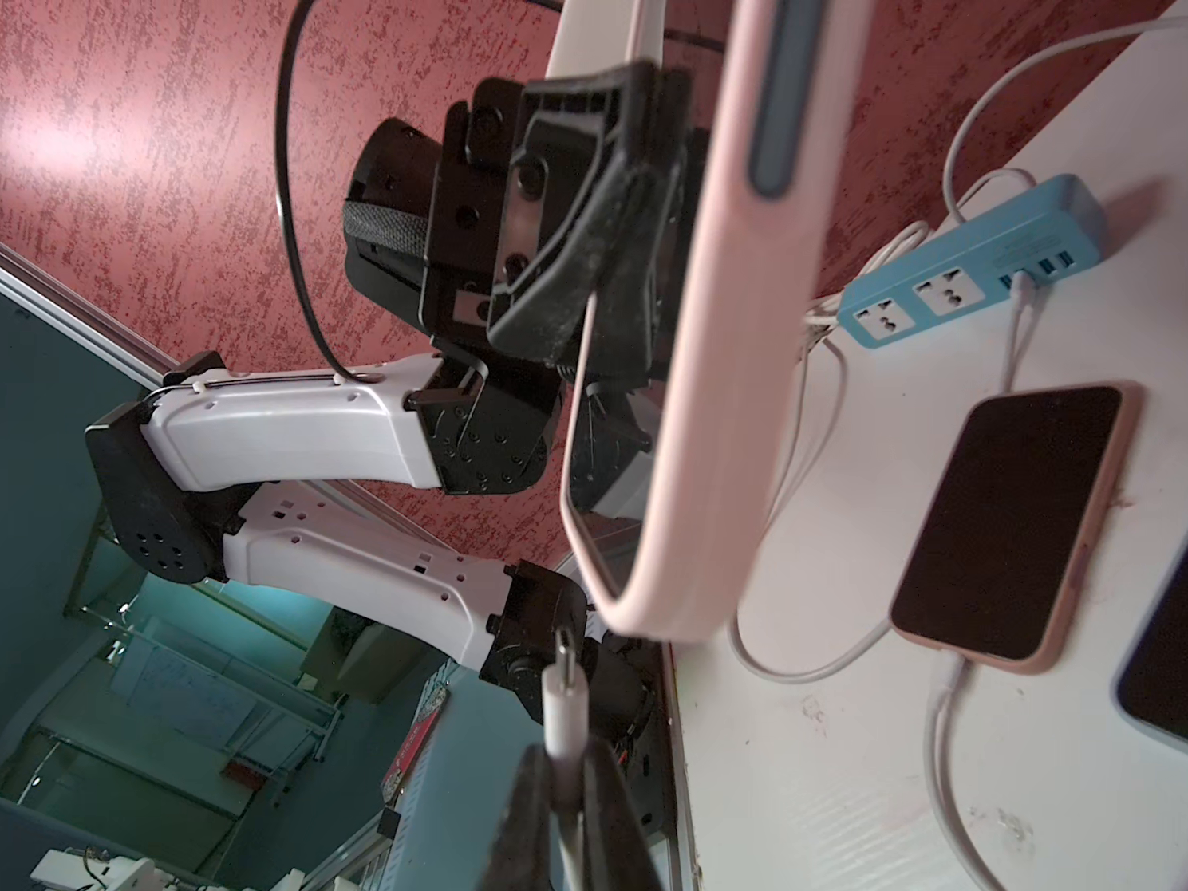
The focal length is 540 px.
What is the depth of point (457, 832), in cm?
59.3
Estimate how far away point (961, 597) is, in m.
0.274
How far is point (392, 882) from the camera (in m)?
0.661
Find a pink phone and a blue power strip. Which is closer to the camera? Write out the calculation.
Pink phone: at (673, 433), depth ≈ 5.1 cm
Blue power strip: at (1040, 234), depth ≈ 32.8 cm
Comparison: 5.1 < 32.8
Answer: pink phone
